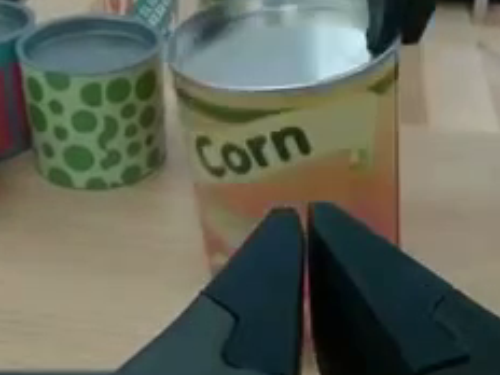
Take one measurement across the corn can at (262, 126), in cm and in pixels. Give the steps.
Real size ≈ 6.3 cm
Edges: (186, 139), (396, 104)
Size in the image = √((396 − 186)² + (139 − 104)²) = 213 px
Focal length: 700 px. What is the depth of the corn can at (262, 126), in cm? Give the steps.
Depth = focal length × real size ÷ size in the image = 700 × 6.3 ÷ 213 = 20.7 cm
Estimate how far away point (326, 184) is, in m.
0.21
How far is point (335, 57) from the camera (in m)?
0.21
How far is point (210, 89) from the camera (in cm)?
19.4
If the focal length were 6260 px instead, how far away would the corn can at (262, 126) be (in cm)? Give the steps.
Depth = focal length × real size ÷ size in the image = 6260 × 6.3 ÷ 213 = 185.2 cm
